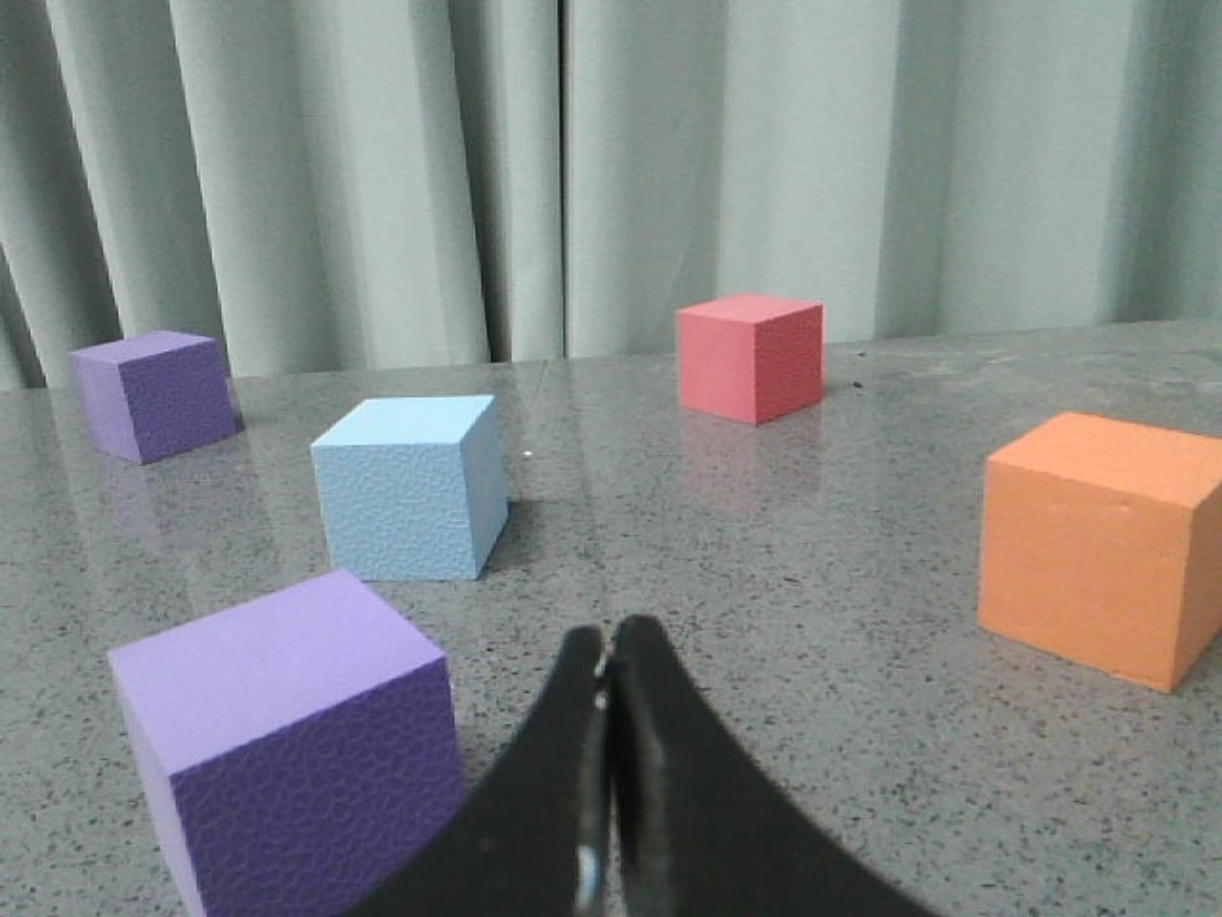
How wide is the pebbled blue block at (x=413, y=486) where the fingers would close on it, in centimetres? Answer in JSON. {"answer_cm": 8.2}
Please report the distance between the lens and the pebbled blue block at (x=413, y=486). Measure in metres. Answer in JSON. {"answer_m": 0.369}
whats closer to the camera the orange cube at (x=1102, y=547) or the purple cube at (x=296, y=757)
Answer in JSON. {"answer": "purple cube"}
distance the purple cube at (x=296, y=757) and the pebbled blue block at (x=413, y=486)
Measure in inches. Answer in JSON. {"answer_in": 7.0}
